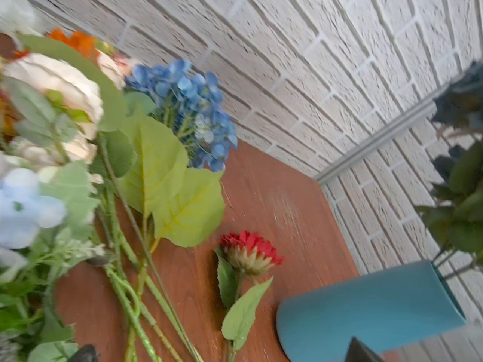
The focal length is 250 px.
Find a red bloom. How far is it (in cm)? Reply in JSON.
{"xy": [250, 253], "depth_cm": 34.4}
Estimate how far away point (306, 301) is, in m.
0.37
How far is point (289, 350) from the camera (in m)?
0.36
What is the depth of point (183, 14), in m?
0.41
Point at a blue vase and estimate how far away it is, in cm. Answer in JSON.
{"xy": [390, 307], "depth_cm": 29.1}
